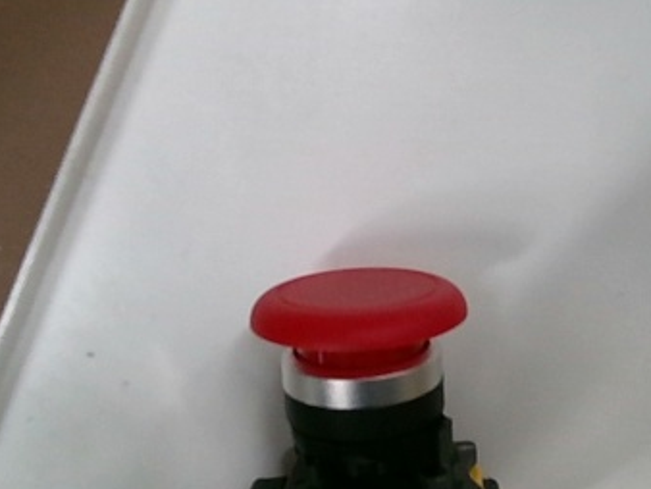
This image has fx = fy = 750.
Operator: the camera and the button at (359, 359) less than 6.5cm apart? True or false?
Robot: false
Operator: how much behind the point at (442, 280) is the point at (235, 466)
Reply in plain English.
Robot: Just about 3.3cm.
Operator: What distance is the point at (262, 70) from the camera at? Reply in plain English.
Robot: Depth: 16.2cm.
